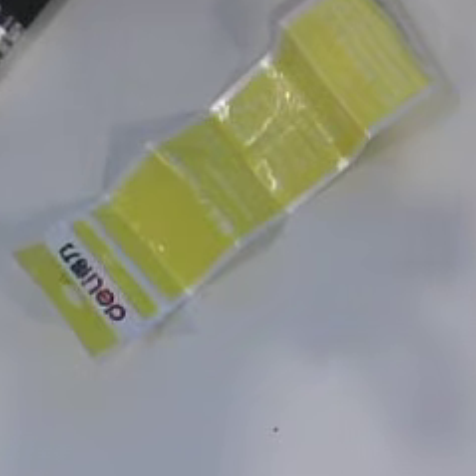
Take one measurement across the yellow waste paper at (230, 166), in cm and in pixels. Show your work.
Physical size ≈ 3.5 cm
Edges: (195, 123), (275, 222)
Apparent size = √((275 - 195)² + (222 - 123)²) = 127 px
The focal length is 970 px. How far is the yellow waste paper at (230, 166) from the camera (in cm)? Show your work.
Depth = focal length × physical size / apparent size = 970 × 3.5 / 127 = 26.7 cm
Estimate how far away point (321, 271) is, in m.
0.275
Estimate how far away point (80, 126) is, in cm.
27.9
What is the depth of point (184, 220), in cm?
26.8
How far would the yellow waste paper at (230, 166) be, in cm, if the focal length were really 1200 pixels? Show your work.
Depth = focal length × physical size / apparent size = 1200 × 3.5 / 127 = 33.1 cm
